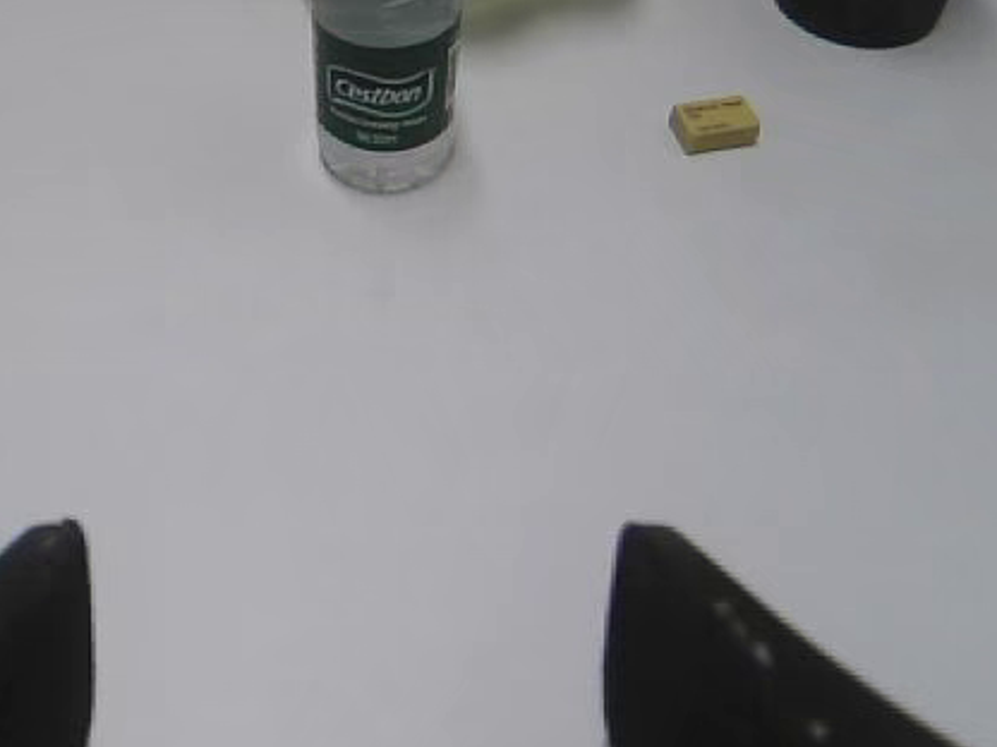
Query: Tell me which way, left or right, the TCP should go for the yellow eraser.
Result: right
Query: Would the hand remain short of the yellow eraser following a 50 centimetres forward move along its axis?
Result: no
